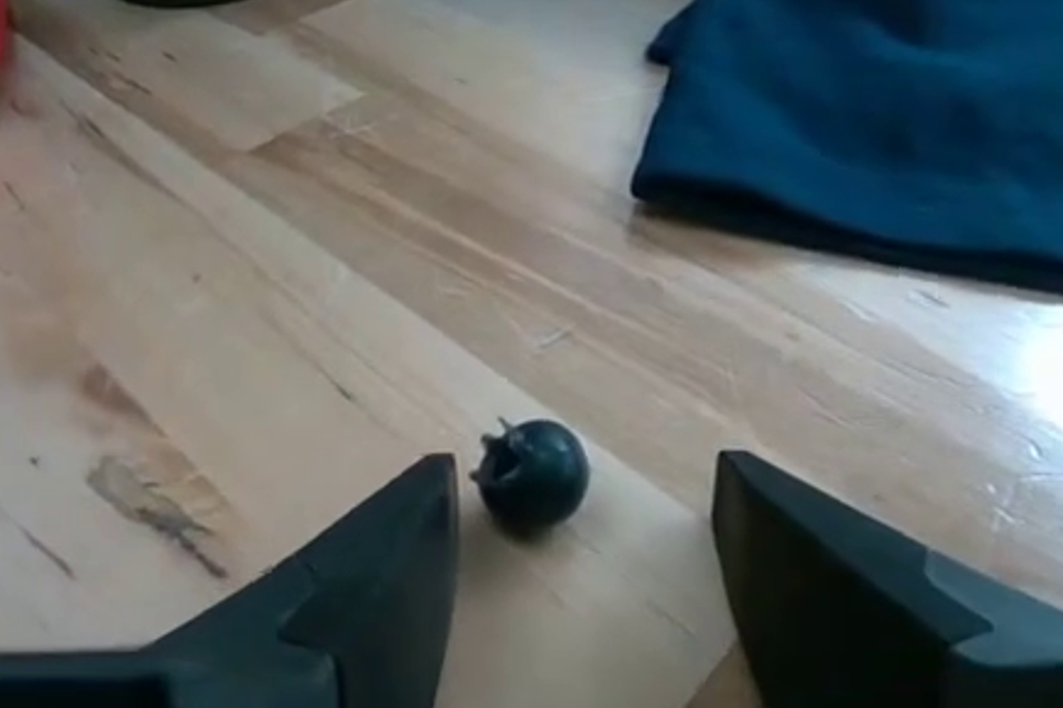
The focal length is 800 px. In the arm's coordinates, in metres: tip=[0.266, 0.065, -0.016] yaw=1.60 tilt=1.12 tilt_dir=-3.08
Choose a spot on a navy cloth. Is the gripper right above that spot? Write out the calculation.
Navy cloth: at (978, 99)
Going straight down, the gripper lands at: (600, 484)
Gap right in the image ≈ 0.089 m
Gap up in the image ≈ 0.098 m
Image right, in the arm's axes = (cos(yaw), sin(yaw)) = (cos(1.60), sin(1.60)) = (-0.029, 1.000)
Image up, in the arm's axes = (-sin(yaw), cos(yaw)) = (-1.000, -0.029)
Move = gap right × image right + gap up × image up = 0.089 × (-0.029, 1.000) + 0.098 × (-1.000, -0.029) = (-0.101, 0.086) m
Goal = tip + move = (0.266, 0.065) + (-0.101, 0.086) = (0.165, 0.151) m
Distance to move = √((-0.101)² + 0.086²) = 0.133 m
Lined up (within 0.02 m)? 0.133 ≥ 0.02, so no
